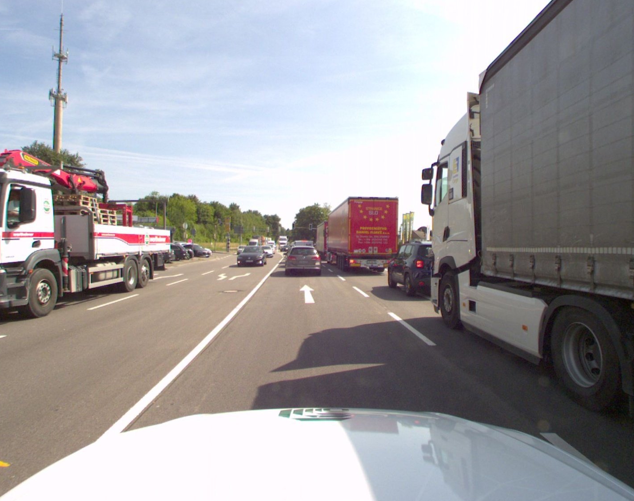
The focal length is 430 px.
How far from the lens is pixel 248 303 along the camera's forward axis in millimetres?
10996

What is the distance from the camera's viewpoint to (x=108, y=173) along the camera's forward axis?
1587cm

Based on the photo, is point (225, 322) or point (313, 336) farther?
point (225, 322)

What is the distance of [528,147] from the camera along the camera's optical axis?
4.93 metres

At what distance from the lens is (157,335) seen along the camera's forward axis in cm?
731

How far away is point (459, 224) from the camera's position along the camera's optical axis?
7.31 metres

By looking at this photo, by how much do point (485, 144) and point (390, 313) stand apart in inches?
174

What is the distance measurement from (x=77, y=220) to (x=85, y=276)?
2034mm

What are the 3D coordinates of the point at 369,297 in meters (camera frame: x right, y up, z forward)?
(1.48, -1.30, 12.25)

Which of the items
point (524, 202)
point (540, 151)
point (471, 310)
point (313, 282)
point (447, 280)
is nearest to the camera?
point (540, 151)

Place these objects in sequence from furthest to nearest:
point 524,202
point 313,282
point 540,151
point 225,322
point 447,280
point 313,282
point 225,322
point 447,280
point 524,202
point 540,151

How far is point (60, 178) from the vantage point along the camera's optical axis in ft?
40.9

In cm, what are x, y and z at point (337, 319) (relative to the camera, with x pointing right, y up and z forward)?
(41, -138, 879)

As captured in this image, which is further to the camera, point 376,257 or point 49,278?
point 376,257

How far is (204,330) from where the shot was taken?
766 cm

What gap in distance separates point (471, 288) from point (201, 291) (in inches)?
374

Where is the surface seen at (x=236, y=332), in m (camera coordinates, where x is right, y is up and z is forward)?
(-1.39, -1.40, 7.39)

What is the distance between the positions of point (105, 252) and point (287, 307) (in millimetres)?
5889

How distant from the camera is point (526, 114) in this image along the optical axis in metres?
4.97

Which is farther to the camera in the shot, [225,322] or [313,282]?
[313,282]

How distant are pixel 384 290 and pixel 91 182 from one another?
10.1 meters

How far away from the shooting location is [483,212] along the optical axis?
626cm

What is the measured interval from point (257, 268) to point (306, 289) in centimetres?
1288
